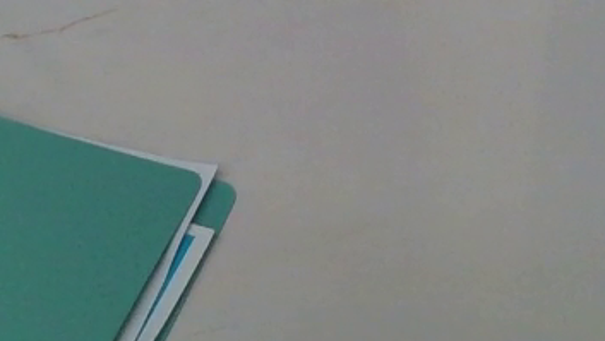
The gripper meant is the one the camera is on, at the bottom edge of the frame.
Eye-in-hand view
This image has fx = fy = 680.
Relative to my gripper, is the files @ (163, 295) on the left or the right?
left
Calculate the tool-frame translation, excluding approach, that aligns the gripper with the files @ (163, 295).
left: 4.2 centimetres and down: 6.3 centimetres
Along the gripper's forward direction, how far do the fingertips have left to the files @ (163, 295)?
7.2 centimetres
